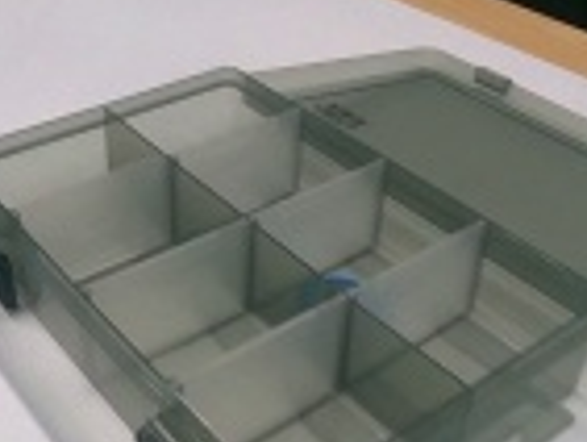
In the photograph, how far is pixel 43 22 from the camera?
1.736 ft

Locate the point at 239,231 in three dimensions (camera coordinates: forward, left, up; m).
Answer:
(0.303, 0.018, -0.003)

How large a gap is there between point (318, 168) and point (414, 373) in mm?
139

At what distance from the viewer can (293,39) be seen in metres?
0.529

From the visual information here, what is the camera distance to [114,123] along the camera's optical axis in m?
0.360

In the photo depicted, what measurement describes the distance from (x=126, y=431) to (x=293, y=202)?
9.4cm

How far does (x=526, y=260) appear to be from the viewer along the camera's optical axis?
302mm

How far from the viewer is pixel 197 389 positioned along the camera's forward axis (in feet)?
0.812

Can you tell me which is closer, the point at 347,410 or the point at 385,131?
the point at 347,410

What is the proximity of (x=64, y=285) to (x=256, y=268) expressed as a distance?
0.069 metres

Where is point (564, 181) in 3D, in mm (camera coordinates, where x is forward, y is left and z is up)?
(403, -118, 18)

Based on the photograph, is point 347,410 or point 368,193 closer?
point 347,410

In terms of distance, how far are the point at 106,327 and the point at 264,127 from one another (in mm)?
128

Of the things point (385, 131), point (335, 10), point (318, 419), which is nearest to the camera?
point (318, 419)

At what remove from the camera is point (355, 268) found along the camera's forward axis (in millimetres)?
351

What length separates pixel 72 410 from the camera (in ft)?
0.943

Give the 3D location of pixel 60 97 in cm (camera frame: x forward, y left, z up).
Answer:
(45.6, 12.0, 6.3)

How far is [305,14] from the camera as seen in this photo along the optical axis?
22.13 inches

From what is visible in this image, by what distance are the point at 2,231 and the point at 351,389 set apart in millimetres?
128

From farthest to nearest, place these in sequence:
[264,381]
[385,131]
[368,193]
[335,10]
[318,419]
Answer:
[335,10] → [385,131] → [368,193] → [318,419] → [264,381]

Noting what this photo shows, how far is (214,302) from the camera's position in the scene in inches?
12.31

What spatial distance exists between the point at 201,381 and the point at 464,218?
118 mm

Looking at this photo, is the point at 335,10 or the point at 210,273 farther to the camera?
the point at 335,10
